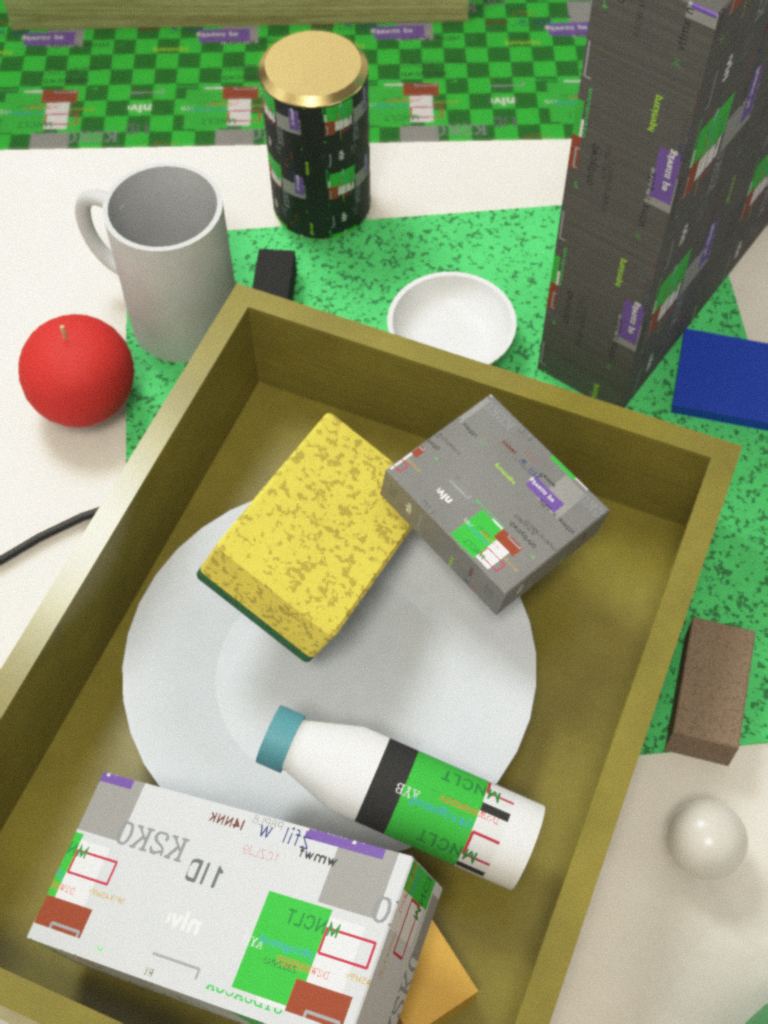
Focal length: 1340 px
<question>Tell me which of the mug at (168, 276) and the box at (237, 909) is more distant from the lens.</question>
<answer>The mug is farther.</answer>
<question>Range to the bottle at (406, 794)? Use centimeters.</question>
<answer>62 centimetres, roughly.</answer>
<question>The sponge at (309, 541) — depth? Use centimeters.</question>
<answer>Its depth is about 68 centimetres.</answer>
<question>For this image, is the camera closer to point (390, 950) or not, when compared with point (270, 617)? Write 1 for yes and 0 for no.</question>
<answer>1</answer>
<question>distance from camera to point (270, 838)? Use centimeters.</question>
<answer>Depth: 60 centimetres.</answer>
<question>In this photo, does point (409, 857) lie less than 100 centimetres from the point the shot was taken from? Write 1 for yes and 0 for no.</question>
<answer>1</answer>
